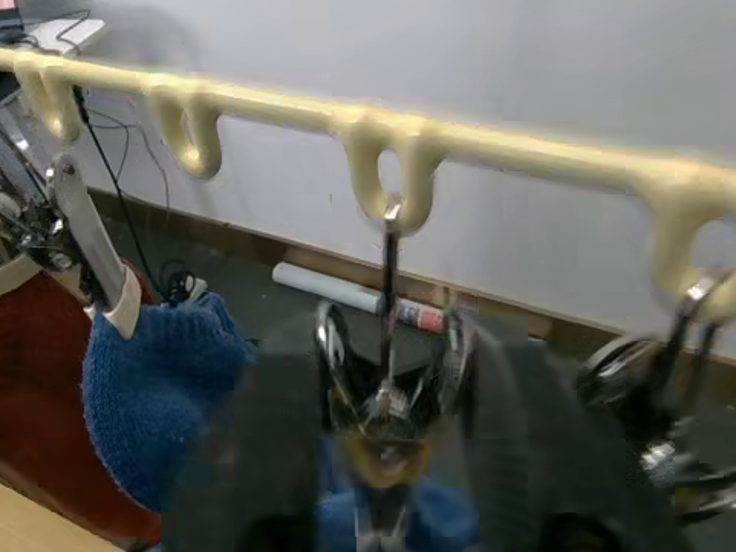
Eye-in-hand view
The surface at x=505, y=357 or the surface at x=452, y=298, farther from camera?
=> surface at x=452, y=298
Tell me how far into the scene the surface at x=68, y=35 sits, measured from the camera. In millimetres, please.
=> 1006
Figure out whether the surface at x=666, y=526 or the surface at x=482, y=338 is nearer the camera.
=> surface at x=666, y=526
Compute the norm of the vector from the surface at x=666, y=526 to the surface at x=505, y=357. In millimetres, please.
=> 29
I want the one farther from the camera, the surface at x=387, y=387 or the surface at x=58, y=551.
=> surface at x=58, y=551
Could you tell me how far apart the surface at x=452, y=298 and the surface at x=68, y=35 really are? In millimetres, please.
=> 855
